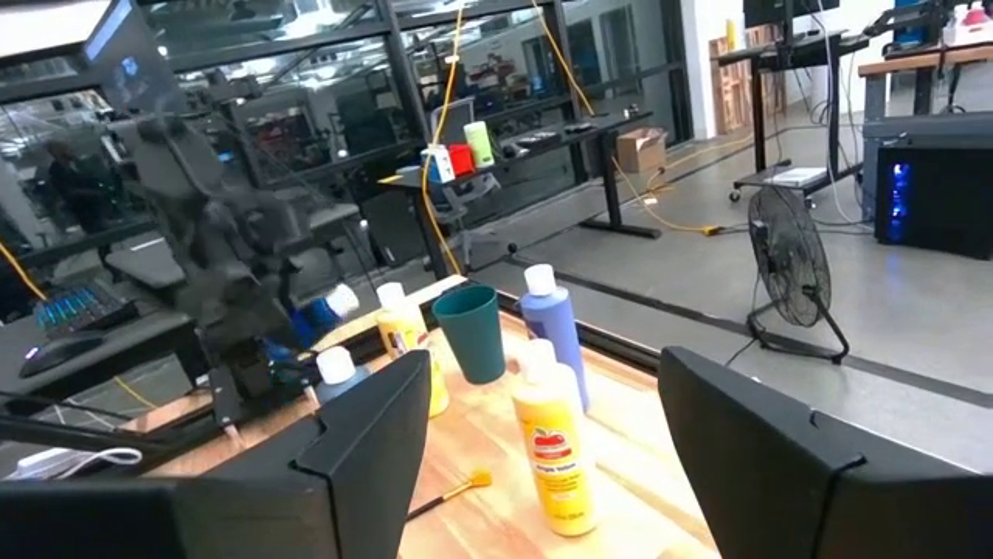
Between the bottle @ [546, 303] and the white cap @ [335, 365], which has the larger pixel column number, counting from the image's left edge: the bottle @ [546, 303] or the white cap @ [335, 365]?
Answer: the bottle
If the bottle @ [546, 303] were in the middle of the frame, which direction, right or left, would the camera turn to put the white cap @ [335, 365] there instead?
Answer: left
